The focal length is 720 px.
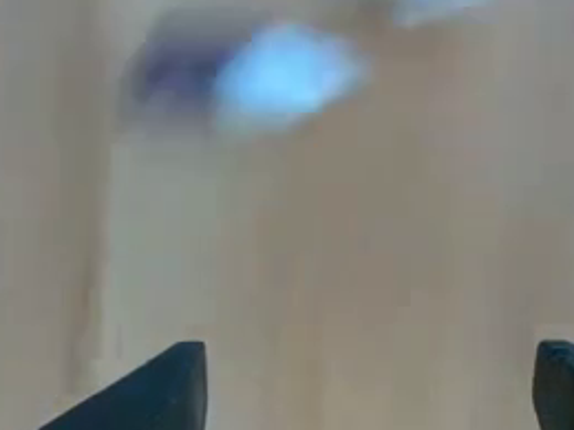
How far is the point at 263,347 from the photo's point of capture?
0.602ft

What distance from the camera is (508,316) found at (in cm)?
17.5

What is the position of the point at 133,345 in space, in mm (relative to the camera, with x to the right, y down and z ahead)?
(-40, 34, 188)

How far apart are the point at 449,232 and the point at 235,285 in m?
0.056

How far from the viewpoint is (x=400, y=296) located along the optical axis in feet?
0.586

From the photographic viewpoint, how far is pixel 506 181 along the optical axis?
0.573ft

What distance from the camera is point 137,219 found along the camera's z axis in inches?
7.38

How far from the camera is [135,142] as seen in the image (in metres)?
0.187

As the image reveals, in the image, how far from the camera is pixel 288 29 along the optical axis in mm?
181

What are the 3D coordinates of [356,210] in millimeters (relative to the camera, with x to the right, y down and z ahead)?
(18, -1, 180)

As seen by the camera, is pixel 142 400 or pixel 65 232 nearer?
pixel 142 400

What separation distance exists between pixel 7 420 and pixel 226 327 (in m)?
0.066

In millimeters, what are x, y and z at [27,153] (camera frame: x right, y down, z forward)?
(-67, -16, 191)

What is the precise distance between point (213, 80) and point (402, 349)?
0.083 meters

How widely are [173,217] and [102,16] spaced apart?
5.4cm

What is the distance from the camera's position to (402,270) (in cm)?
17.8

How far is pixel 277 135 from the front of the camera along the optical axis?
18.2 centimetres

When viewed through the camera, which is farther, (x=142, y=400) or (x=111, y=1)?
(x=111, y=1)

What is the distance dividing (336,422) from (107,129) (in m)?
0.096

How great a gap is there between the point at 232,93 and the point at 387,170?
0.142ft
